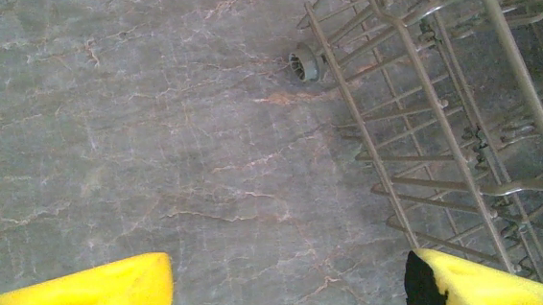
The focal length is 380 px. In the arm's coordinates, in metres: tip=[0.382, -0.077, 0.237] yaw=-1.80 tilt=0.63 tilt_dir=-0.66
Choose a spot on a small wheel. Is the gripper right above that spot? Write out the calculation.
Small wheel: pixel (305, 64)
Going straight down, the gripper lands at: (211, 202)
Error right in the image ≈ 0.069 m
Error up in the image ≈ 0.109 m
Image right, in the arm's axes = (cos(yaw), sin(yaw)) = (cos(-1.80), sin(-1.80)) = (-0.227, -0.974)
Image up, in the arm's axes = (-sin(yaw), cos(yaw)) = (0.974, -0.227)
Move = error right * image right + error up * image up = 0.069 * (-0.227, -0.974) + 0.109 * (0.974, -0.227) = (0.091, -0.092) m
Goal = tip + move = (0.382, -0.077) + (0.091, -0.092) = (0.473, -0.169) m
Length of the move = sqrt(0.091^2 + (-0.092)^2) = 0.129 m
Lined up (within 0.02 m)? 0.129 >= 0.02, so no
